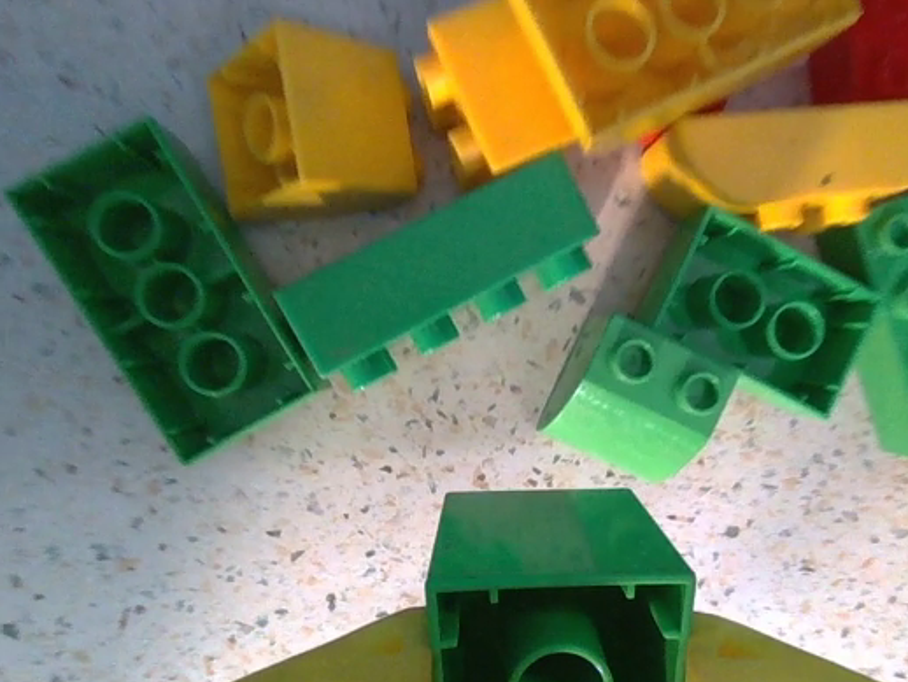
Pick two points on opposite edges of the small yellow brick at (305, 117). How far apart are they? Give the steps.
True size ≈ 4.3 cm
Opposite edges: (214, 134), (408, 99)
Size in the image = √((408 - 214)² + (134 - 99)²) = 197 px
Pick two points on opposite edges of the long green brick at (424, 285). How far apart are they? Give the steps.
True size ≈ 6.2 cm
Opposite edges: (305, 347), (584, 203)
Size in the image = √((584 - 305)² + (347 - 203)²) = 314 px
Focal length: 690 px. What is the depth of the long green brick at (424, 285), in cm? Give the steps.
Depth = focal length × true size / size in the image = 690 × 6.2 / 314 = 13.6 cm
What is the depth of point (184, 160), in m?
0.140
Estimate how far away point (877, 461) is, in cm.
18.5
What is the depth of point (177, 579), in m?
0.162
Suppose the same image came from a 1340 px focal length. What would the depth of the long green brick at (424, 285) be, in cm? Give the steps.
Depth = focal length × true size / size in the image = 1340 × 6.2 / 314 = 26.5 cm
